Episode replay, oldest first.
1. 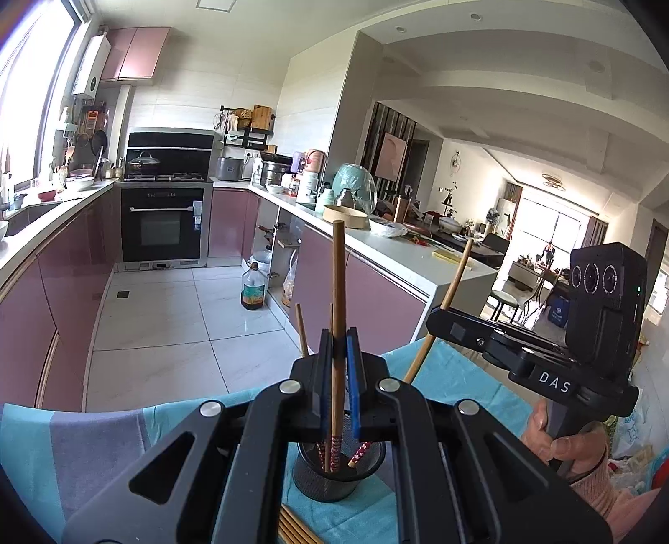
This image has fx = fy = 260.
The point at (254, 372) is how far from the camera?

about 1.24 meters

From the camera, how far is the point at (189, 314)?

about 1.51 meters

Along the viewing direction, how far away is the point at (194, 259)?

about 2.05 meters

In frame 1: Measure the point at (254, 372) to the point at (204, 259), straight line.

about 1.32 meters

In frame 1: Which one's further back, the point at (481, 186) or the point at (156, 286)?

the point at (481, 186)

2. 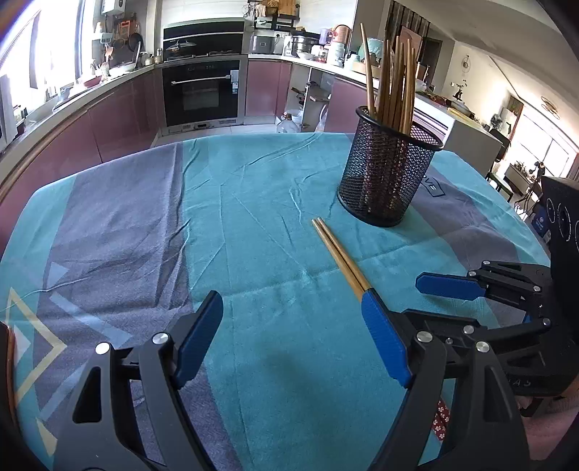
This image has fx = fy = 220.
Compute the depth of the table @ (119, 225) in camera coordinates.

about 0.16 meters

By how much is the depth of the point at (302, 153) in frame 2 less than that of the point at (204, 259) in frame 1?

1.83 meters

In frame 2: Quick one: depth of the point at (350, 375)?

about 0.11 meters

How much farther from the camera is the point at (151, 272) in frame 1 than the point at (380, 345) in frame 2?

1.72 meters

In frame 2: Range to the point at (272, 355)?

about 0.12 meters

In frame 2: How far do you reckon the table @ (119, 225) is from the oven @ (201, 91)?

about 2.14 meters

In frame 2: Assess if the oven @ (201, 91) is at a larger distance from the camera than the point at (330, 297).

yes

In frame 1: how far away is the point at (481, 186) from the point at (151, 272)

about 6.04 meters

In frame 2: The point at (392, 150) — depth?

about 0.16 meters

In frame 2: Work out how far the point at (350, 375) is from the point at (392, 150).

about 0.17 meters

